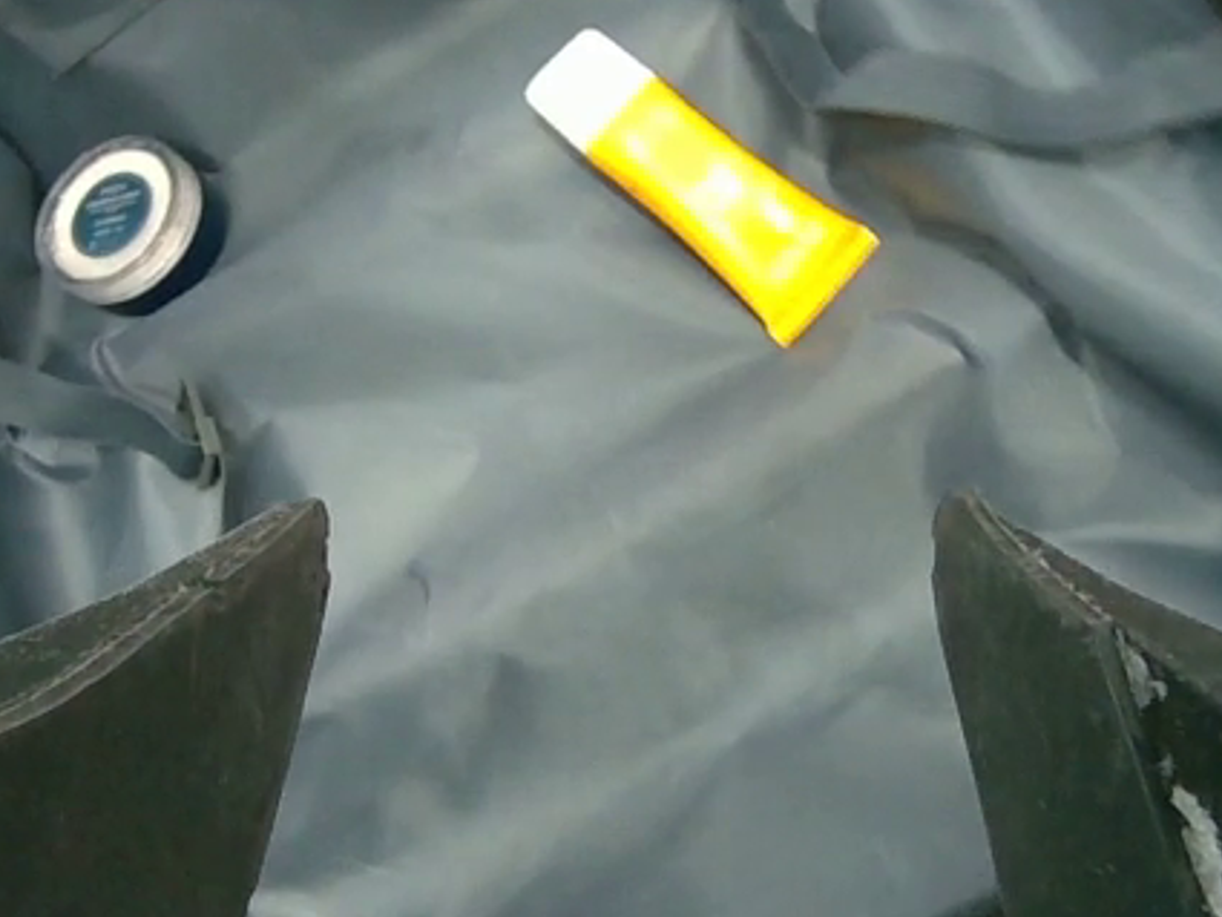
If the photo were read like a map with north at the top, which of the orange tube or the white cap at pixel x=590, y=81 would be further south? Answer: The orange tube.
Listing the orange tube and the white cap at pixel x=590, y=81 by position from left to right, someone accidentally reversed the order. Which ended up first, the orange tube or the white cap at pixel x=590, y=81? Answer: The orange tube.
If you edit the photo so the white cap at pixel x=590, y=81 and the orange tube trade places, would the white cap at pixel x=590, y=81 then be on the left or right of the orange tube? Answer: Right.
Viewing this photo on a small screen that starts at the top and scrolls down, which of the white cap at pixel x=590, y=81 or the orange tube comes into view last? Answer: The orange tube.
